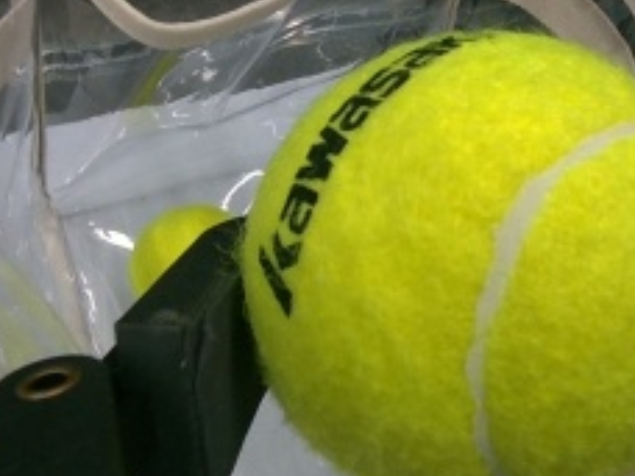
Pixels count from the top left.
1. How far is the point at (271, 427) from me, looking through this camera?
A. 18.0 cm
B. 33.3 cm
B. 33.3 cm
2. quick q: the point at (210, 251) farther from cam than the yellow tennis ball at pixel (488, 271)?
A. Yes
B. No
A. Yes
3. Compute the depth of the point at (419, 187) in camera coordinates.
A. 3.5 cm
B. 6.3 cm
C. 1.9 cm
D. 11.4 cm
B. 6.3 cm
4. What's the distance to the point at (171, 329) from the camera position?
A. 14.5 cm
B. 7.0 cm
B. 7.0 cm
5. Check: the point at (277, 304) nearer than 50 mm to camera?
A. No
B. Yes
A. No
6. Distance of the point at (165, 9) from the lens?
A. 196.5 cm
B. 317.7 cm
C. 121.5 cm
C. 121.5 cm
